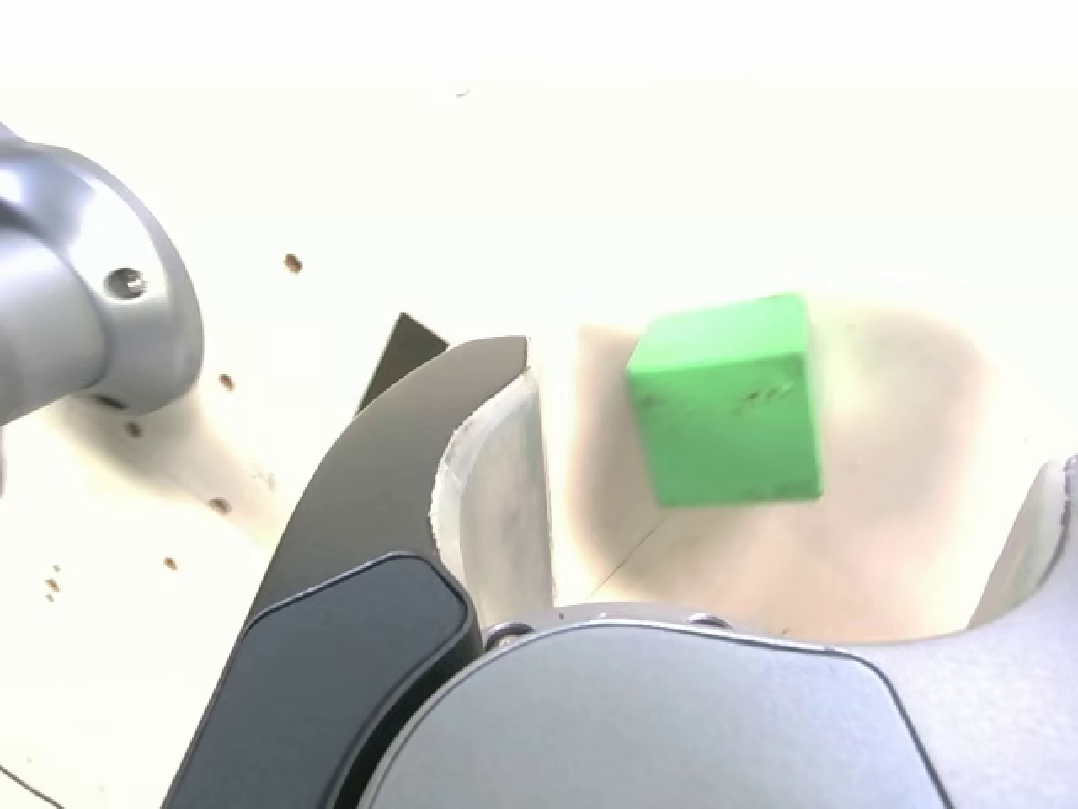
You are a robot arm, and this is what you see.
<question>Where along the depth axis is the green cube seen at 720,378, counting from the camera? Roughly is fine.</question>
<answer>15 centimetres</answer>
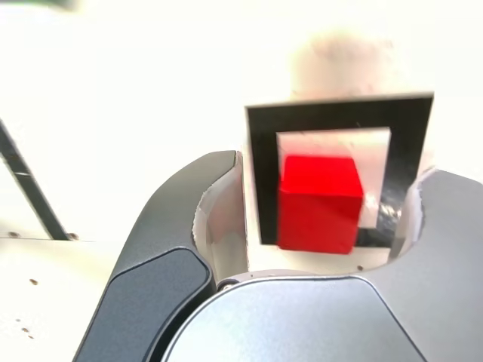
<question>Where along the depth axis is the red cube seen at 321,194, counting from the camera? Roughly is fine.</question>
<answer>14 centimetres</answer>
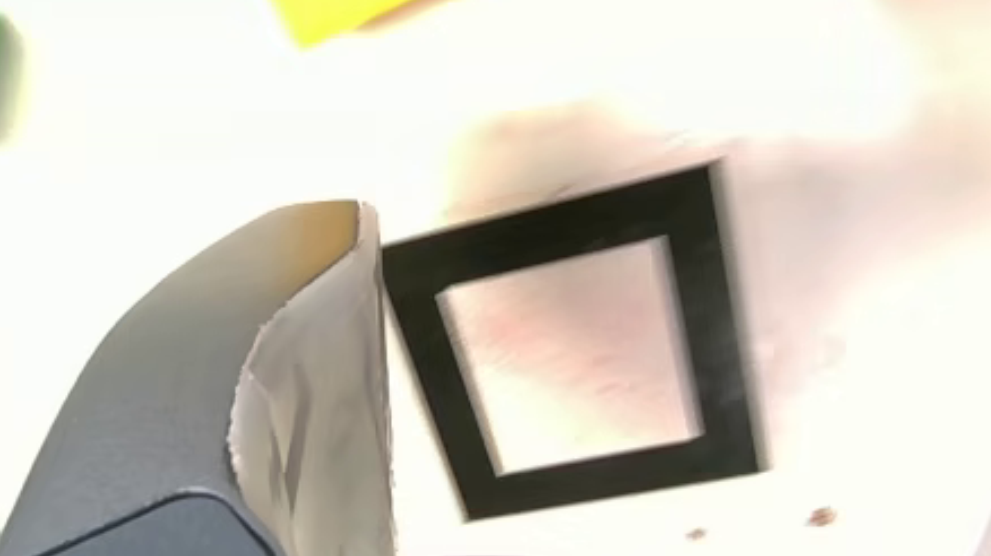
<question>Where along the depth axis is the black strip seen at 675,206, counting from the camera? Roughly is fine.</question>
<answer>24 centimetres</answer>
